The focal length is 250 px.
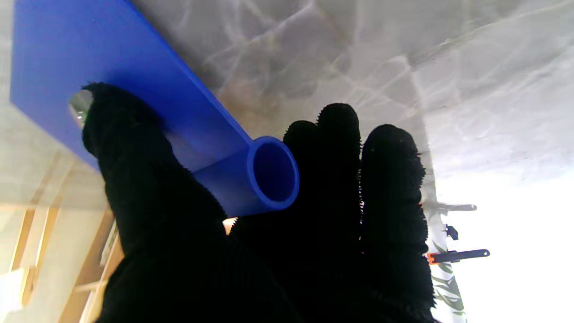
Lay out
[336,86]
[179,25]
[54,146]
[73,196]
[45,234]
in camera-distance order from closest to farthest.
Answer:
[179,25]
[336,86]
[54,146]
[73,196]
[45,234]

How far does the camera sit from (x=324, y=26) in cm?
8.3

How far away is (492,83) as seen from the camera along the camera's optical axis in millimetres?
105

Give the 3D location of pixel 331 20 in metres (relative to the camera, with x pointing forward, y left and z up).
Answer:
(0.081, -0.017, 0.048)

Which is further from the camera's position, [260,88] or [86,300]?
[86,300]

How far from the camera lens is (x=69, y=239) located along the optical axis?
0.368 m

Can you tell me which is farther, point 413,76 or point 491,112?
point 491,112

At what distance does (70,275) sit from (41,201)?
0.113 metres

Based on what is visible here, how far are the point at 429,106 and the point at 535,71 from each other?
3.9 cm

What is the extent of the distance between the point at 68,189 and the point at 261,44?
31.1cm

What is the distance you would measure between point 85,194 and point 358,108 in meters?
0.335

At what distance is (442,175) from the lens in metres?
0.213

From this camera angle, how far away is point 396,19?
7.9 centimetres

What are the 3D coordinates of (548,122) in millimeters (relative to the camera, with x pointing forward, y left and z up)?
(132, -148, 23)

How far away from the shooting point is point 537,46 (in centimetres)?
8.7

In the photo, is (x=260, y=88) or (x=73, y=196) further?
(x=73, y=196)

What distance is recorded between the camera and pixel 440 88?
109 mm

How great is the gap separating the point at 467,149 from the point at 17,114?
0.277 meters

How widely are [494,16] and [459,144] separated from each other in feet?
0.329

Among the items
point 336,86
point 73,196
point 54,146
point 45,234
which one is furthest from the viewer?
point 45,234

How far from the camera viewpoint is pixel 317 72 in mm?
102

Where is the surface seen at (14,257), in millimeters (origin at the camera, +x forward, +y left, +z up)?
(337, 375, -131)

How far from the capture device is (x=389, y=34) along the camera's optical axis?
85 millimetres
